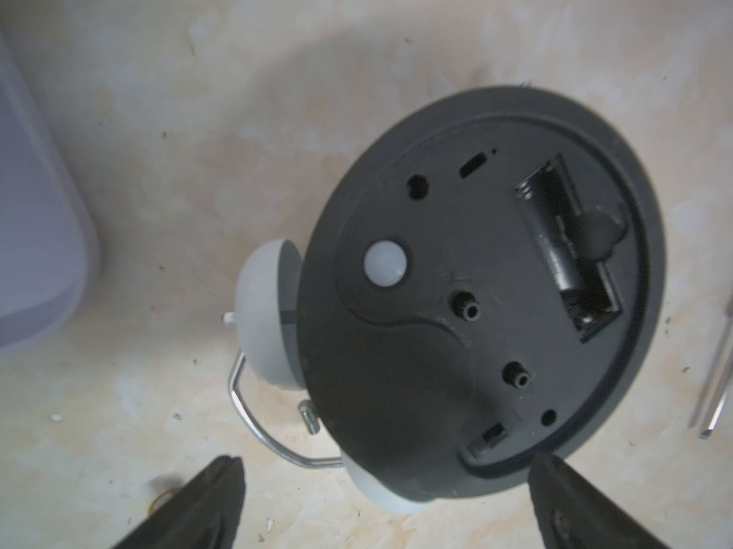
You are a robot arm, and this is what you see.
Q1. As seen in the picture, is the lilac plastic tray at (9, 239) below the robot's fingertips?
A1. no

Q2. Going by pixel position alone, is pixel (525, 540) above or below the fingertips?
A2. below

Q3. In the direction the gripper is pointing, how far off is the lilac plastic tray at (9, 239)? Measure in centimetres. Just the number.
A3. 3.8

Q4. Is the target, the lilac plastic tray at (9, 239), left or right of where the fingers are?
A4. left

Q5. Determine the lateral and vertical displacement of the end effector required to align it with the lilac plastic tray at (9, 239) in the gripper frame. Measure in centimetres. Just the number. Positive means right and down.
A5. (-12.4, -5.4)

